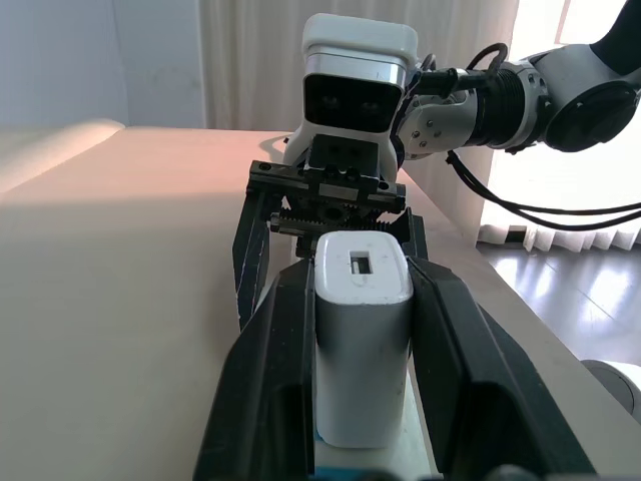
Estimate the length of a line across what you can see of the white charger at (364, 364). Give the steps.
Physical size ≈ 5.9 cm
Endpoints: (364, 231), (364, 448)
Apparent size = 448 − 231 = 217 px
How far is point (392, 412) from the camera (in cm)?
10.1
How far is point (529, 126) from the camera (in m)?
0.28
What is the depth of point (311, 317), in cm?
7.5
